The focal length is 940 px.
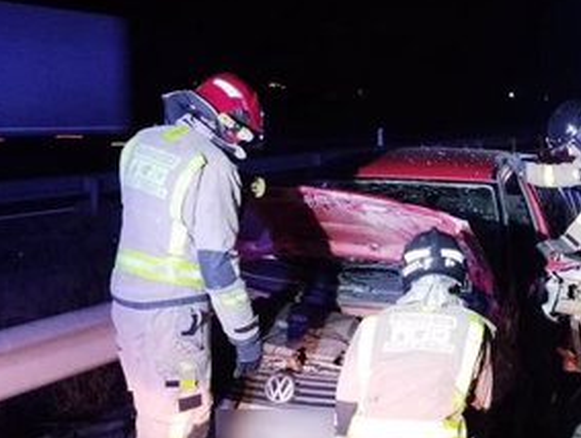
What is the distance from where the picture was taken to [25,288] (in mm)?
10118

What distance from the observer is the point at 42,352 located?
4537 mm

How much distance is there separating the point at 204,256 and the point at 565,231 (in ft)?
9.75

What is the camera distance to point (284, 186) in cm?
475

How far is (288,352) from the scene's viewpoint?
4.17m

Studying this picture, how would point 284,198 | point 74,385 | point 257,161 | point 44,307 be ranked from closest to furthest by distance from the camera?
point 284,198
point 74,385
point 44,307
point 257,161

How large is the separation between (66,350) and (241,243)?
0.97 metres

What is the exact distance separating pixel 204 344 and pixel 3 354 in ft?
3.32

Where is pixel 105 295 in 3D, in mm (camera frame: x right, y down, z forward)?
(-1822, 774, 9834)

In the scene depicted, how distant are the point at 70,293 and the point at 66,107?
10.9 m

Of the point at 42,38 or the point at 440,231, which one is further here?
the point at 42,38

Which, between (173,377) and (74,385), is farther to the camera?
(74,385)

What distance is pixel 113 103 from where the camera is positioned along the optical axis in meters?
21.1

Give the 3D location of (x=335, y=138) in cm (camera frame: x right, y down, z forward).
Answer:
(161, -277, 3298)

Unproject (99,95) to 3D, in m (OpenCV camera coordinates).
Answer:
(-3.92, -2.56, 20.70)

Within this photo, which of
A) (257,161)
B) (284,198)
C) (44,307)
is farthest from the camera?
(257,161)

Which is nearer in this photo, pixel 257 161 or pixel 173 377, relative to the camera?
pixel 173 377

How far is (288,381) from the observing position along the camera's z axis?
4037mm

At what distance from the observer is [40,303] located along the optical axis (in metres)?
9.47

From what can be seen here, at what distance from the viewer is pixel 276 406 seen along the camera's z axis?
13.1 feet

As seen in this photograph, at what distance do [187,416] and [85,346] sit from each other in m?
1.01

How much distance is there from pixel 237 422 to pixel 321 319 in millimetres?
676

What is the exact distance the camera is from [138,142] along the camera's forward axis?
395 cm
